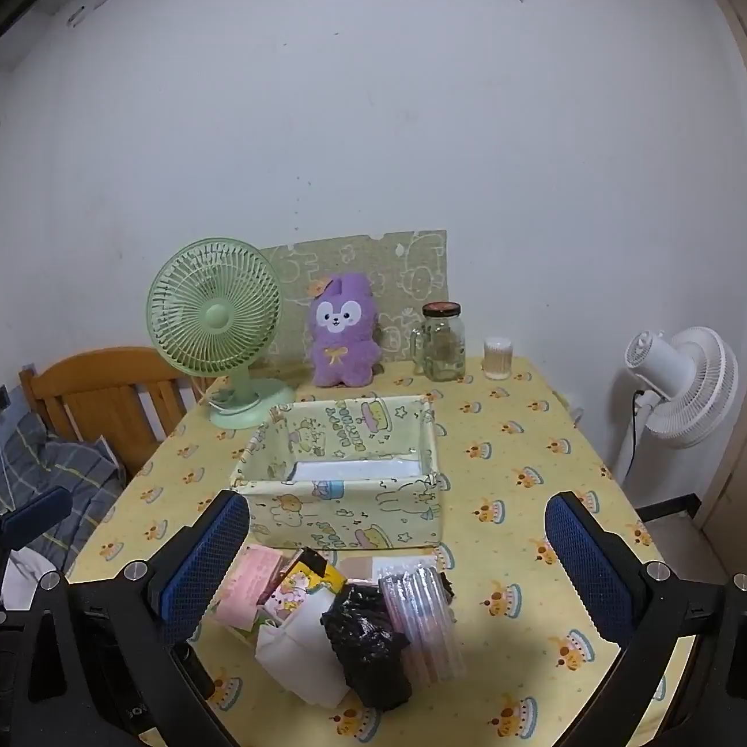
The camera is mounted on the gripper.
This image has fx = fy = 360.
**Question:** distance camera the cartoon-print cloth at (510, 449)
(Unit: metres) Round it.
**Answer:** 0.47 m

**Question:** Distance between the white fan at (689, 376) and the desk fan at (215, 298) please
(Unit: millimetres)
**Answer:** 899 mm

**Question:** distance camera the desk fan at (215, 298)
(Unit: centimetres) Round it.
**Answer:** 45 cm

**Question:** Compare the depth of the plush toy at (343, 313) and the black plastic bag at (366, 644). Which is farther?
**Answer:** The plush toy

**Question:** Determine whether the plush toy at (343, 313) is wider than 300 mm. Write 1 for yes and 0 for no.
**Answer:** 0

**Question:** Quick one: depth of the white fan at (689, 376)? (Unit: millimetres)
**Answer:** 570 mm

